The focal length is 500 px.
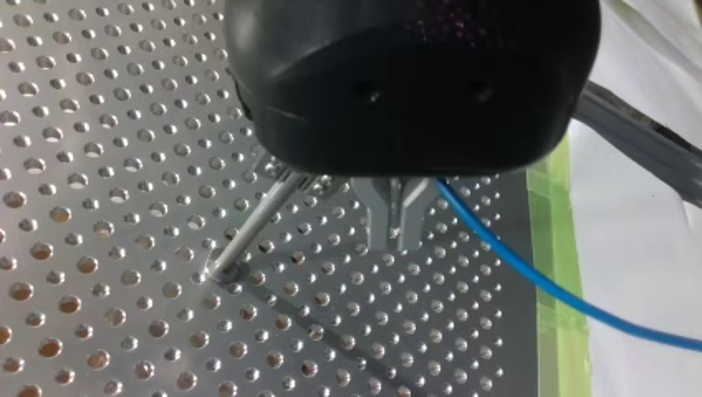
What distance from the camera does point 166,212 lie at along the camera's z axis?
269mm

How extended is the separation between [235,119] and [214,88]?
25 millimetres

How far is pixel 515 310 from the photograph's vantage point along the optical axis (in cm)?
36.1

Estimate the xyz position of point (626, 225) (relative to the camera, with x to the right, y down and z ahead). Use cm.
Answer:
(25.2, 1.1, 47.1)

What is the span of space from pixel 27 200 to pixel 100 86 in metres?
0.078

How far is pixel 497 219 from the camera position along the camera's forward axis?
1.287ft

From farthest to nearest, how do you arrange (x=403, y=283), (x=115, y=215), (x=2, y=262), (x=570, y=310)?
(x=570, y=310)
(x=403, y=283)
(x=115, y=215)
(x=2, y=262)

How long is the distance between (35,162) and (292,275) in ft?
0.463

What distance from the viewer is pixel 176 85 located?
304mm

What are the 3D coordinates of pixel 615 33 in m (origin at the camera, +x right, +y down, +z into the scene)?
(0.329, -0.230, 0.644)

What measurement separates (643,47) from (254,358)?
2.210ft

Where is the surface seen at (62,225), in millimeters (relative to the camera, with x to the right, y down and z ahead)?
(-141, 6, 242)

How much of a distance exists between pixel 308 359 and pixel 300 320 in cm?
2.2

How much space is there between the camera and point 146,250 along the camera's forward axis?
25.6 cm

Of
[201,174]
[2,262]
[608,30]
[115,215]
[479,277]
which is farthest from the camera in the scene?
[608,30]

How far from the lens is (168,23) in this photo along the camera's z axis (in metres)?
0.318

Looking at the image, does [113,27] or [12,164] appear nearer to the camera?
[12,164]

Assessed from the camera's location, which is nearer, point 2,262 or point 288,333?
point 2,262

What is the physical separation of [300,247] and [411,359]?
0.313 ft

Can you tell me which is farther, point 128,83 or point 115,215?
point 128,83

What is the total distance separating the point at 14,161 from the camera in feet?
0.799

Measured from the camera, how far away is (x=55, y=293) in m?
0.229

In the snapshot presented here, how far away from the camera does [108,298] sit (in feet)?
0.784
